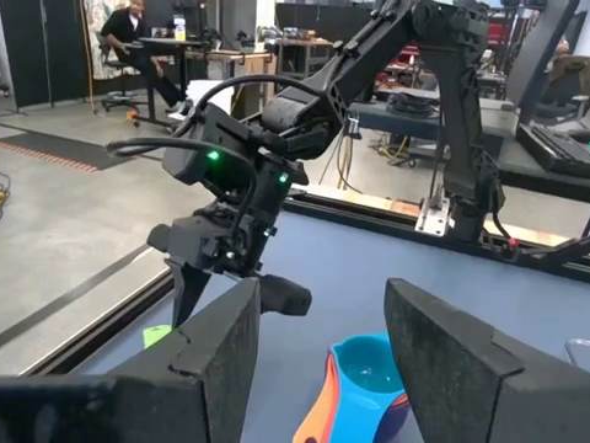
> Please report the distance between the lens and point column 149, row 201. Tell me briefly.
Around 9.4ft.
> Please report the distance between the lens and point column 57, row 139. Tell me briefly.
Around 13.3ft.
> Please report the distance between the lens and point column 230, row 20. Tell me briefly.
Around 16.3ft.
